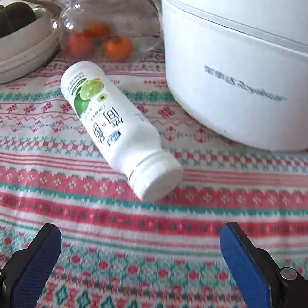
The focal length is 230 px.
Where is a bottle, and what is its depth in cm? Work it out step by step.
Position in the image: (116, 128)
Edges: (98, 148), (140, 111)
Apparent size = √((140 - 98)² + (148 - 111)²) = 56 px
True size ≈ 4.5 cm
Depth = focal length × true size / apparent size = 230 × 4.5 / 56 = 18.5 cm
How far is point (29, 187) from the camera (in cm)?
19.3
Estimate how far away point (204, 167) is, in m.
0.193
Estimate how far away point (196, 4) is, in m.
0.134
